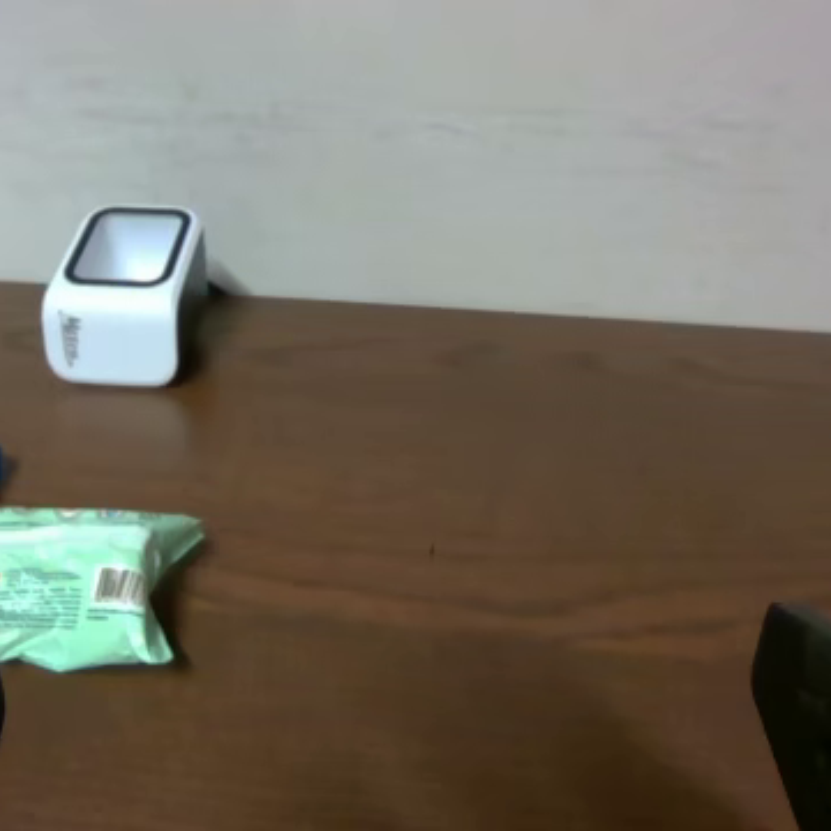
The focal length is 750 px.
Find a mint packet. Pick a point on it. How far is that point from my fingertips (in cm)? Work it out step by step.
Where the fingertips would meet: pixel (358, 687), depth ≈ 9.5 cm
Mint packet: pixel (35, 575), depth ≈ 30.0 cm
Forward = object depth - fingertip depth = 30.0 - 9.5 = 20.5 cm
Right of the fingertips ≈ -13.0 cm
Down from the fingertips ≈ 3.1 cm
Distance = √(forward² + right² + down²) = √(20.5² + (-13.0)² + 3.1²) = 24.5 cm
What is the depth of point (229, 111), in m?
0.568
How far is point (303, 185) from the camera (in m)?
0.590
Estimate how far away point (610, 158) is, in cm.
55.5
